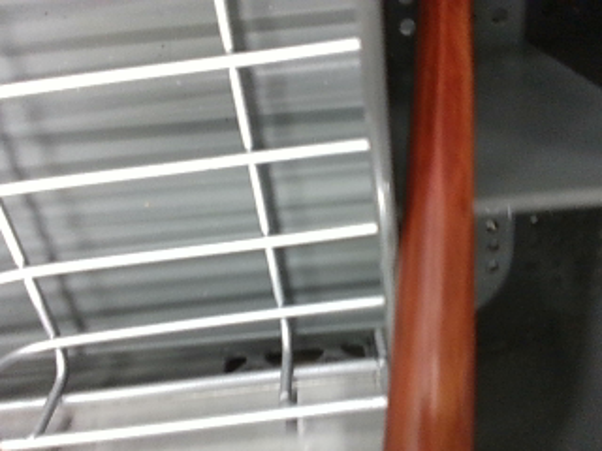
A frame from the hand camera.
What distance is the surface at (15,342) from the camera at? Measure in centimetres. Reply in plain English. The camera is 23.3cm from the surface at (15,342).
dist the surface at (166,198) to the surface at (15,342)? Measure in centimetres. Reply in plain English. Looks like 9.3cm.
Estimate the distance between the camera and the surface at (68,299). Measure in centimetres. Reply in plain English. 22.4cm, roughly.
